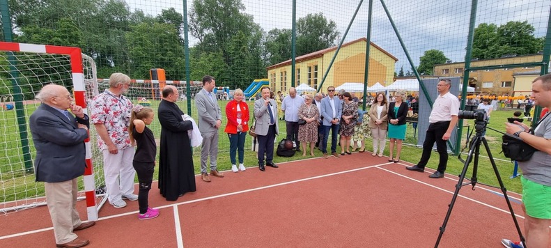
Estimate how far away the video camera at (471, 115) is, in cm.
259.2
